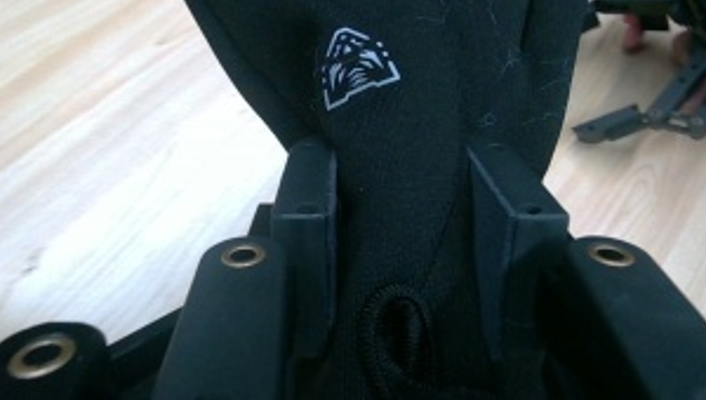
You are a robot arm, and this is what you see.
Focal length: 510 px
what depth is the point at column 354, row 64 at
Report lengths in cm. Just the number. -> 10.3
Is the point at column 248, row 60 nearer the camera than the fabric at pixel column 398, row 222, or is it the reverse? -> fabric at pixel column 398, row 222
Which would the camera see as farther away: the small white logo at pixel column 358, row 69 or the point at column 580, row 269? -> small white logo at pixel column 358, row 69
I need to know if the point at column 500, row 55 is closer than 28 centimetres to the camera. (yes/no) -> yes
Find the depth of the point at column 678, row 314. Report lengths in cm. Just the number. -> 6.3
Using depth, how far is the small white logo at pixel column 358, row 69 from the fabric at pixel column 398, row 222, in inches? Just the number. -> 1.3
